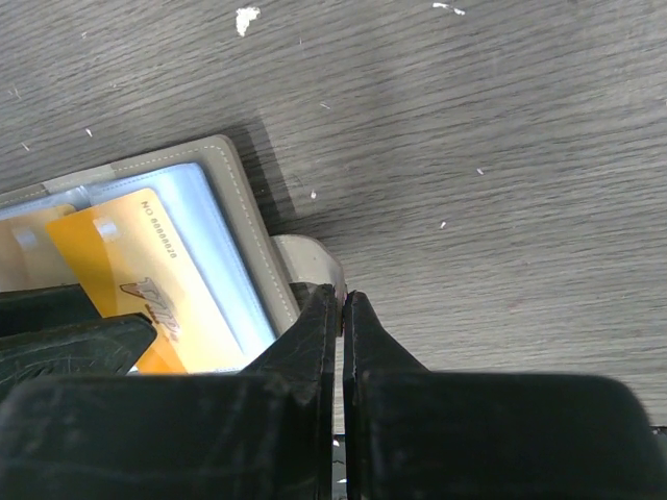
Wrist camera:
(1) How far away from the viewer does pixel (176, 177) sit? No need to be exact.
Solution: 16 cm
(2) What's the z-distance of pixel (4, 46) from the camera? No need to be exact.
Solution: 18 cm
(3) Please report the distance between the lens and pixel (248, 52). No need to be exact.
Solution: 15 cm
